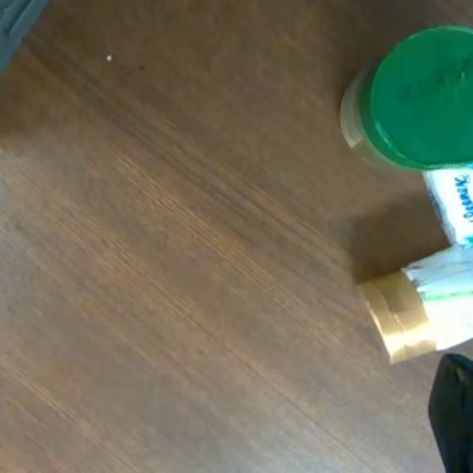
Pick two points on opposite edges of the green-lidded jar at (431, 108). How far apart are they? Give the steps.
Real size ≈ 6.4 cm
Edge pixels: (431, 29), (431, 168)
Apparent size = 168 − 29 = 139 px
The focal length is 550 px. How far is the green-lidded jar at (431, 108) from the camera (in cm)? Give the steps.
Depth = focal length × real size ÷ apparent size = 550 × 6.4 ÷ 139 = 25.3 cm
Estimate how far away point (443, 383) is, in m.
0.09
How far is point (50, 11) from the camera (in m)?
0.37
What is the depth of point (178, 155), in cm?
35.7
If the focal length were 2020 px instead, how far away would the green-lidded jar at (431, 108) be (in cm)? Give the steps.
Depth = focal length × real size ÷ apparent size = 2020 × 6.4 ÷ 139 = 93.0 cm
